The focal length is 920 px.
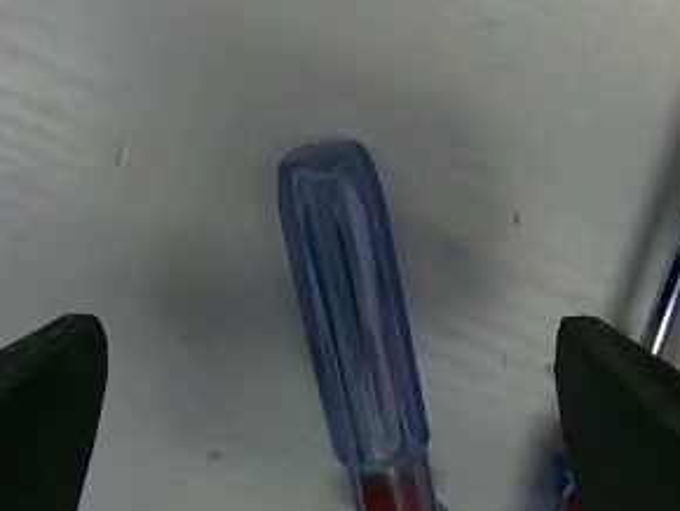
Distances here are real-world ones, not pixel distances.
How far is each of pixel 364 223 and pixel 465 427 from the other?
5.1cm

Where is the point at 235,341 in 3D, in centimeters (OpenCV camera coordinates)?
(-1.9, 1.6, 17.0)

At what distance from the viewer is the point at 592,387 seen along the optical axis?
4.89 inches

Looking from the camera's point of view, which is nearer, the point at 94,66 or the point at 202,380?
the point at 94,66

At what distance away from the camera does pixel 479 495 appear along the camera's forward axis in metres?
0.186

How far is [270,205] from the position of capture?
0.162m

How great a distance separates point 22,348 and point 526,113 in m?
0.091

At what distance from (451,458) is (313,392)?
3.2 centimetres

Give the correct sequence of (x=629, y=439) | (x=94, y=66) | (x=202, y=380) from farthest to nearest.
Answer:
(x=202, y=380)
(x=94, y=66)
(x=629, y=439)

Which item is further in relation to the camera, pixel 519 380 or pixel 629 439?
pixel 519 380

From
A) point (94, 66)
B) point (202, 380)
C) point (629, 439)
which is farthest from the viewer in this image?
point (202, 380)

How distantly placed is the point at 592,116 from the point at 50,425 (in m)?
0.103

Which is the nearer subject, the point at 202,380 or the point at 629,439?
the point at 629,439

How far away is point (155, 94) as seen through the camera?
154 mm

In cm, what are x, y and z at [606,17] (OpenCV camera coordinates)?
(4.6, -4.1, 15.5)

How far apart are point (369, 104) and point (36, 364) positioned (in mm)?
70

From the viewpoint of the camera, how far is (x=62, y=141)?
0.155m

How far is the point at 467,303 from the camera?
0.171 m

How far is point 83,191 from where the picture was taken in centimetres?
15.8

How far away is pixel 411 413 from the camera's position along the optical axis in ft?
0.547

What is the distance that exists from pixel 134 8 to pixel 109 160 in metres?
0.026

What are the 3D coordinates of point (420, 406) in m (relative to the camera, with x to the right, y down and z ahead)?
(0.015, 0.028, 0.169)

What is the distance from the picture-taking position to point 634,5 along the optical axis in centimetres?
15.5
